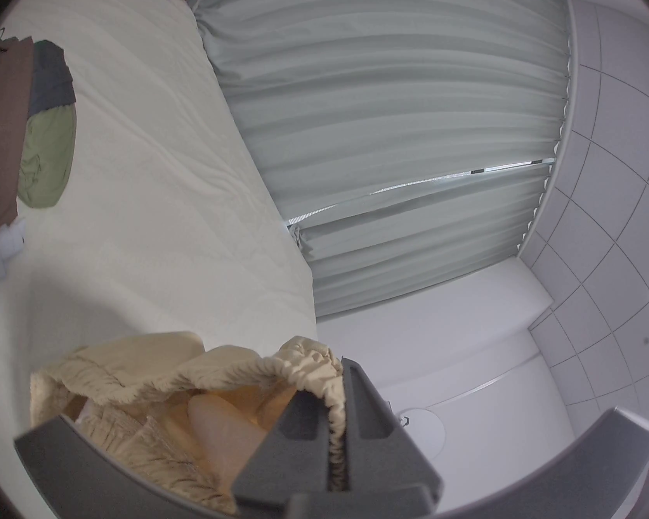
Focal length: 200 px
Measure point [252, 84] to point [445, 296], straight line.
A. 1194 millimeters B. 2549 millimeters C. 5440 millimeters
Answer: B
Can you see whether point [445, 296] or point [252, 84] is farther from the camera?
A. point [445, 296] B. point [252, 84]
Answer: A
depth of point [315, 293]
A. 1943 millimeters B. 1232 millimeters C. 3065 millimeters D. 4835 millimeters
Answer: A
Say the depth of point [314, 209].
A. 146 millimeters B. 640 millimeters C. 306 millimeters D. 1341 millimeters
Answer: D
